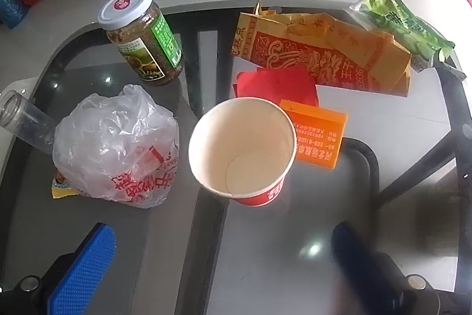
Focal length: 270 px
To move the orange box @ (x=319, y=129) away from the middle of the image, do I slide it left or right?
Right.
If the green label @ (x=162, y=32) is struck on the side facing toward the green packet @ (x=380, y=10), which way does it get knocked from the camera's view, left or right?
Left.
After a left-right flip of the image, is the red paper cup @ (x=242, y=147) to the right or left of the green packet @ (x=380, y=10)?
Right.
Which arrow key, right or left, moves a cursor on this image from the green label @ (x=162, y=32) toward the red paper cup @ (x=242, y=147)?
Right.
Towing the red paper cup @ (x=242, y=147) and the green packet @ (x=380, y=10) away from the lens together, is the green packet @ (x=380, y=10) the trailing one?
No.
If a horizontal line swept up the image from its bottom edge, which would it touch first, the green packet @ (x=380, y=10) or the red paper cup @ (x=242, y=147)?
The red paper cup.
